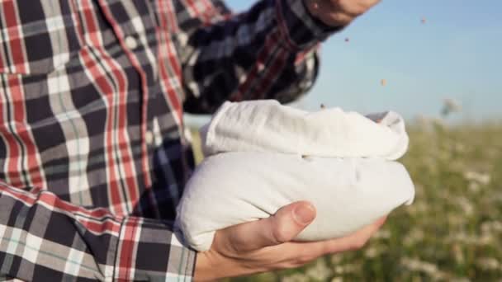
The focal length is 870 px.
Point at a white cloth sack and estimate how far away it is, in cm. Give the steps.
Pixel: (288, 185)
Endpoints: (181, 201), (412, 185)
Size in pixels = sqrt((412 - 181)^2 + (201 - 185)^2) = 232 px
Physical size ≈ 19.5 cm
Depth = focal length * physical size / size in pixels = 870 * 19.5 / 232 = 73.1 cm
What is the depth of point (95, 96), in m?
0.856
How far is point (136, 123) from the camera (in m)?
0.893
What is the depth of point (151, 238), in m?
0.786
